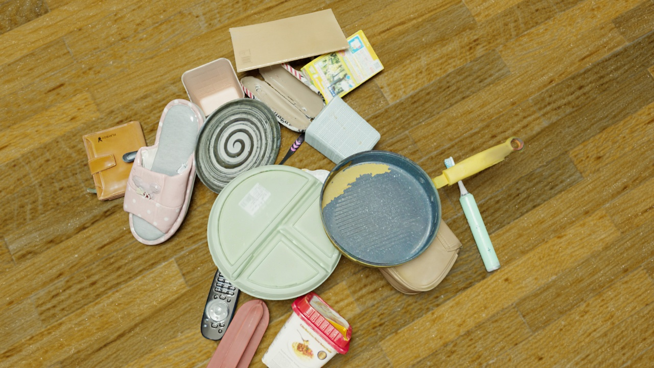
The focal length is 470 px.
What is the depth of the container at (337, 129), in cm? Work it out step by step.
Edge pixels: (324, 106), (371, 149)
Physical span across the line of sight ≈ 11.8 cm
Span in pixels = sqrt((371 - 324)^2 + (149 - 106)^2) = 64 px
Distance from the camera = focal length * physical span / span in pixels = 470 * 11.8 / 64 = 86.7 cm
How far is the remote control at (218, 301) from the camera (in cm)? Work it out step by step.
Edge pixels: (226, 279), (208, 339)
Physical span across the line of sight ≈ 11.1 cm
Span in pixels = sqrt((226 - 208)^2 + (339 - 279)^2) = 63 px
Distance from the camera = focal length * physical span / span in pixels = 470 * 11.1 / 63 = 82.8 cm
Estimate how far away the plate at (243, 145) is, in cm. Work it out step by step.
Edge pixels: (195, 169), (279, 124)
Physical span across the line of sight ≈ 16.7 cm
Span in pixels = sqrt((279 - 195)^2 + (169 - 124)^2) = 95 px
Distance from the camera = focal length * physical span / span in pixels = 470 * 16.7 / 95 = 82.6 cm
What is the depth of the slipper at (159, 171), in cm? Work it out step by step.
Edge pixels: (179, 99), (147, 244)
Physical span across the line of sight ≈ 25.5 cm
Span in pixels = sqrt((179 - 147)^2 + (244 - 99)^2) = 148 px
Distance from the camera = focal length * physical span / span in pixels = 470 * 25.5 / 148 = 81.0 cm
